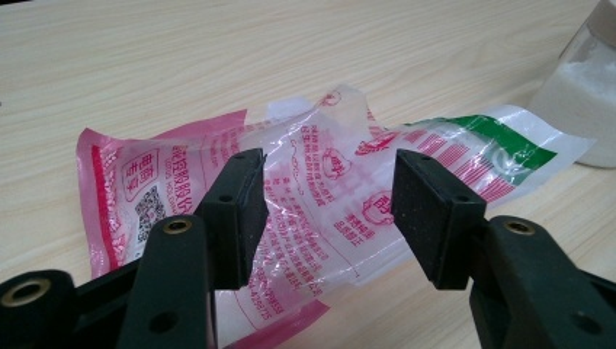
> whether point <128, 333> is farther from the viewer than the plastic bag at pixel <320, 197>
No
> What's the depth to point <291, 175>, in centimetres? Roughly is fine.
15
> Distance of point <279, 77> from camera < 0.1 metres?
No
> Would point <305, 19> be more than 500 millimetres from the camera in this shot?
No
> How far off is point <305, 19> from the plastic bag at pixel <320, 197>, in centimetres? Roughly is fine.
29
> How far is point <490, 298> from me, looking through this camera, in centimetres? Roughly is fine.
7
